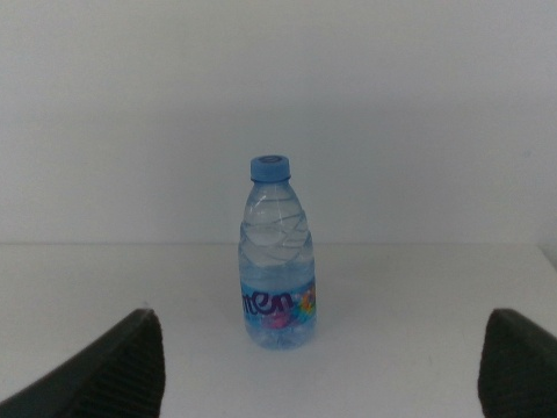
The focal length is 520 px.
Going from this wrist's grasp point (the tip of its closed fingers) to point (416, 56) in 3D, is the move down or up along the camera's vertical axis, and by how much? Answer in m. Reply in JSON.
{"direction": "up", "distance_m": 0.196}

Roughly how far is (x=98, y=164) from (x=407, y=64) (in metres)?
0.388

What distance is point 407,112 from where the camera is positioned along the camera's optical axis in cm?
58.4

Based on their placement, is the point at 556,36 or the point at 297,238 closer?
the point at 297,238

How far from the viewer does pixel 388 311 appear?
0.509 m

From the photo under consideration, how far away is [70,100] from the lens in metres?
0.629

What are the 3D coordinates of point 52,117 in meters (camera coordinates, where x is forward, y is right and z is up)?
(0.640, -0.272, 0.110)

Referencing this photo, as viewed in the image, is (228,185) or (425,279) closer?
(425,279)

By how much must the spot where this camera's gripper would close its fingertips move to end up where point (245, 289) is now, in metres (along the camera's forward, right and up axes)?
(0.327, -0.037, -0.036)

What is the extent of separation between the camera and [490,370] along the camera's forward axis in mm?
112

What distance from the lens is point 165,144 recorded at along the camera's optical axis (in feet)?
2.085

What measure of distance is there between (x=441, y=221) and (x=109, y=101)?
41.9 cm

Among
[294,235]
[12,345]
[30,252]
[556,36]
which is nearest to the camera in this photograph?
[294,235]

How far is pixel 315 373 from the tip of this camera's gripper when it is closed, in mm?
324

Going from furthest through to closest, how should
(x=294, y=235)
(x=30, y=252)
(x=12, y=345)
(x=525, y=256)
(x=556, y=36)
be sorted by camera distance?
1. (x=30, y=252)
2. (x=525, y=256)
3. (x=556, y=36)
4. (x=12, y=345)
5. (x=294, y=235)

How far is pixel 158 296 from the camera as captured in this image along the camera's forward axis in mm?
558

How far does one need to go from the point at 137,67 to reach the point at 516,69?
0.415m

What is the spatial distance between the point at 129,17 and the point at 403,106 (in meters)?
0.317

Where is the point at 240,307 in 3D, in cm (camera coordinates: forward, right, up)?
(53.0, -3.8, -9.9)

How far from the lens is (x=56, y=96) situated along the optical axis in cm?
63.0

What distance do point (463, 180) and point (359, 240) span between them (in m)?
0.143

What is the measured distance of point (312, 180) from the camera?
0.629 meters

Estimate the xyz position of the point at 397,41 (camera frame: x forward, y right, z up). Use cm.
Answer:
(55.7, 12.6, 17.8)

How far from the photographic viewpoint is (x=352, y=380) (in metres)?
0.416

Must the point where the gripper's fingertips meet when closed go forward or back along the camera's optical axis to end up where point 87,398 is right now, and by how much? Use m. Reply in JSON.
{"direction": "back", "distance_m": 0.037}

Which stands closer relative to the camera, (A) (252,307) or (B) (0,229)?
(A) (252,307)

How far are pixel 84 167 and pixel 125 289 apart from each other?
18.1 cm
